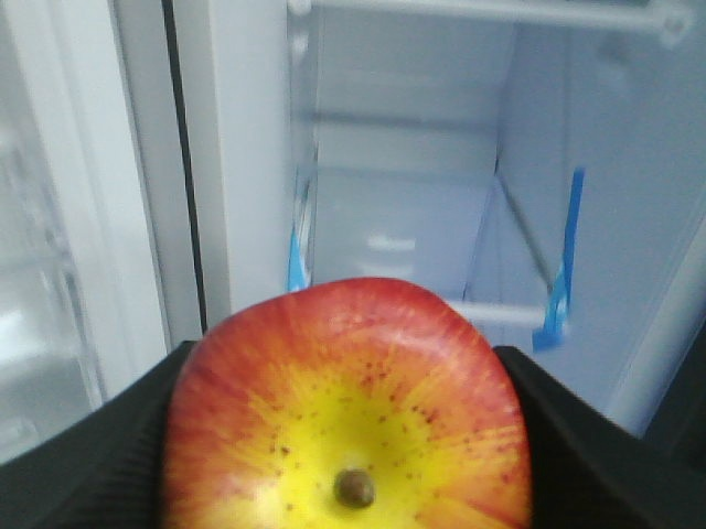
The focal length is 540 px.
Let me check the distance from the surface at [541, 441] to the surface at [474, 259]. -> around 95.9 centimeters
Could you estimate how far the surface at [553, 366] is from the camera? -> around 51.1 centimeters
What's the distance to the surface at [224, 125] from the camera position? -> around 24.6 centimeters
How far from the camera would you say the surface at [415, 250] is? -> around 105.7 centimeters
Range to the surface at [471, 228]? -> around 101.3 centimeters
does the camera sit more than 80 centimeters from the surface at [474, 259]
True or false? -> true
